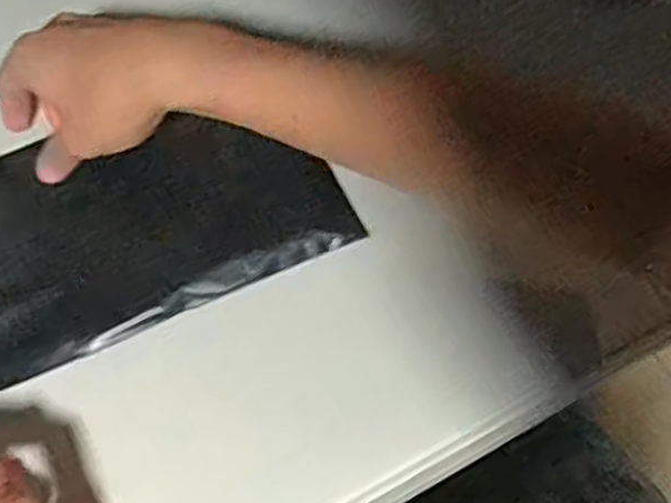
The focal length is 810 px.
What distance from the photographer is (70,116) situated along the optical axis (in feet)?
1.34

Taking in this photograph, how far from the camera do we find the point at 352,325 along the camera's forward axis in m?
0.46

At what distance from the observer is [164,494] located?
0.42 meters

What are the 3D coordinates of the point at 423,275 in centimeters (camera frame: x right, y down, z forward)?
(5.0, 1.3, 45.8)

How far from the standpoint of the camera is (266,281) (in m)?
0.46

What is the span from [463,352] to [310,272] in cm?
9.6

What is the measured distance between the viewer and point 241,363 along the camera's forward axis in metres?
0.45

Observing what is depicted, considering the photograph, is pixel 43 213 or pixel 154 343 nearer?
pixel 154 343

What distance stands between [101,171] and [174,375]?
135 mm

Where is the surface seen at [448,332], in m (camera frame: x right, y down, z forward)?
(0.063, 0.044, 0.455)

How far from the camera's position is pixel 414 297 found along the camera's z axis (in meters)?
0.46

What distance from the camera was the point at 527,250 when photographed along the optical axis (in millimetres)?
439

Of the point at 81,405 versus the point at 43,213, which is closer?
the point at 81,405

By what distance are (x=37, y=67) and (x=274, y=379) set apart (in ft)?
0.67

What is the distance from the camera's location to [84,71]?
1.269 ft

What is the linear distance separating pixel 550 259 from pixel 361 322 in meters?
0.11

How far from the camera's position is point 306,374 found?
1.487 feet

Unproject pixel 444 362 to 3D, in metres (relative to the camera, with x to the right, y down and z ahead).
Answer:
(0.061, 0.061, 0.453)

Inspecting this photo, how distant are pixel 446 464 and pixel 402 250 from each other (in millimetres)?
117

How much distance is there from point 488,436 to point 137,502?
0.603ft
